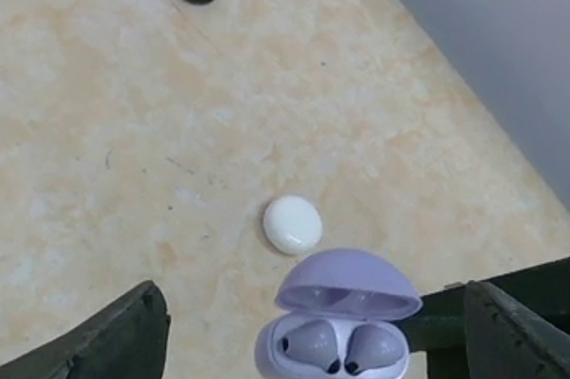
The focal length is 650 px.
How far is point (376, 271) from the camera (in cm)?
19.8
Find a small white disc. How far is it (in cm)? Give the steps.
Pixel: (292, 216)
Opposite edges: (272, 244), (312, 205)
Span in the image = sqrt((312 - 272)^2 + (244 - 205)^2) = 56 px
Real span ≈ 4.7 cm
Distance = focal length * real span / span in the image = 650 * 4.7 / 56 = 54.6 cm
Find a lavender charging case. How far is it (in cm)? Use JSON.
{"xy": [350, 289], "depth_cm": 19.2}
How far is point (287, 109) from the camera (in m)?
0.588
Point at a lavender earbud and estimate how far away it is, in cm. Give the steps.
Pixel: (310, 343)
Opposite edges: (287, 332), (337, 350)
Span in the image = sqrt((337 - 287)^2 + (350 - 332)^2) = 53 px
Real span ≈ 1.6 cm
Distance = focal length * real span / span in the image = 650 * 1.6 / 53 = 19.6 cm
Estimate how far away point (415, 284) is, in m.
0.572
